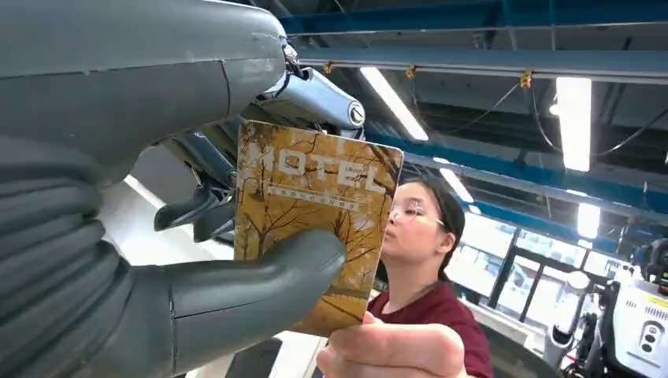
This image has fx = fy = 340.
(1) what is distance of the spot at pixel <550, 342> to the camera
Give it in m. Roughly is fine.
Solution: 1.4 m
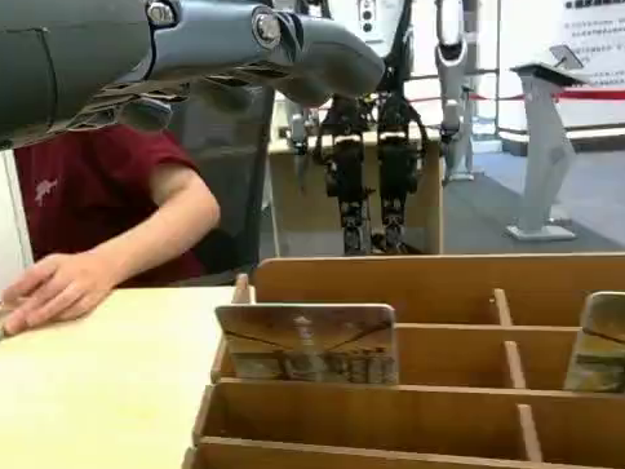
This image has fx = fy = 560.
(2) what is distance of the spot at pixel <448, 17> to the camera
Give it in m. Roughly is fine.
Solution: 1.8 m
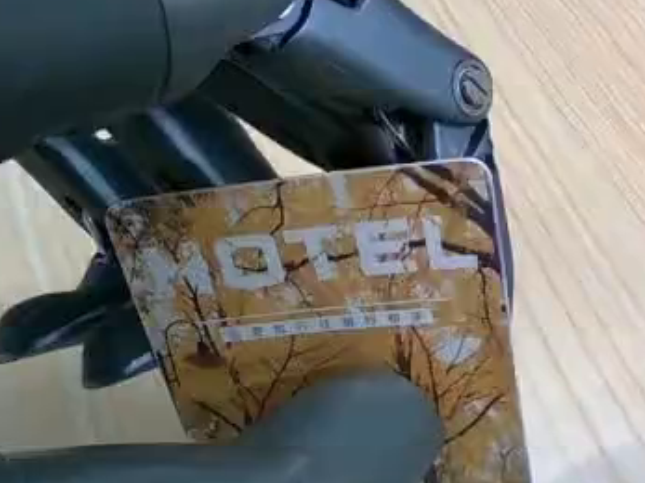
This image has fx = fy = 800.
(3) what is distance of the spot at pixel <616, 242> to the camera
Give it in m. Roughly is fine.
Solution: 0.2 m
